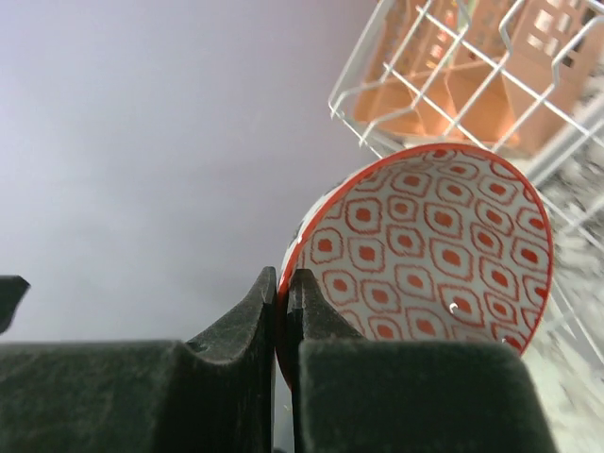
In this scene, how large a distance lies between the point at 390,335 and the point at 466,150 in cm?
8.6

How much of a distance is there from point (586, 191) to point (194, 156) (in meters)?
0.52

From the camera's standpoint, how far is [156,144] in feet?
1.93

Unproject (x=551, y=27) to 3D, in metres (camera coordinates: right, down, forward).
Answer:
(0.246, -0.199, 0.364)

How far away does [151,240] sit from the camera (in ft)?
2.07

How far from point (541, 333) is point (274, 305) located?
313 mm

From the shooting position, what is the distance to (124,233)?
622 mm

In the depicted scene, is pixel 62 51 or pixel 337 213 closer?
pixel 337 213

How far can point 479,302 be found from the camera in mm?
172

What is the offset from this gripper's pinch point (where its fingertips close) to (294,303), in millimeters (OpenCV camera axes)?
(4, 3, -46)

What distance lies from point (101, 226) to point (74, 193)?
0.07 meters

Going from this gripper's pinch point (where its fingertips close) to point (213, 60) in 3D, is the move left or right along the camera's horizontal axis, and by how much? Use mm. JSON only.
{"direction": "left", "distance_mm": 131}

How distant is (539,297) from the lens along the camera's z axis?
6.54 inches

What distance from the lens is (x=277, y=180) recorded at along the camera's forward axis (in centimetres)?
63.5

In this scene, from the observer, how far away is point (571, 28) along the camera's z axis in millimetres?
354

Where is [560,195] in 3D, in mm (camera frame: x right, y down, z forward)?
(241, -30, 345)

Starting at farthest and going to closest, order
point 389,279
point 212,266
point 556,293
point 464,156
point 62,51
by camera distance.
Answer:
point 212,266
point 62,51
point 556,293
point 389,279
point 464,156

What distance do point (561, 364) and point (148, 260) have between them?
592 mm

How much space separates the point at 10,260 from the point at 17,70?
300 mm

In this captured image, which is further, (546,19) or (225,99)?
(225,99)

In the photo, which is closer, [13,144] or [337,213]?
[337,213]

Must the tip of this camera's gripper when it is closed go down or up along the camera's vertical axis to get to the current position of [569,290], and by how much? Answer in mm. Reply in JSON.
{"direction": "down", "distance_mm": 34}

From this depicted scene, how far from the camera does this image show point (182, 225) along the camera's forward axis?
2.080 ft

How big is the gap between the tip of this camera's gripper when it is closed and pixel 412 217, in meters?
0.07

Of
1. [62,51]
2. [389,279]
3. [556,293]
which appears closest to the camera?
[389,279]

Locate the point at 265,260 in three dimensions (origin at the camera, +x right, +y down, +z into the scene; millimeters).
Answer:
(-69, 59, 676)

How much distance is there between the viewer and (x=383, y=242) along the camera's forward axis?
173 millimetres
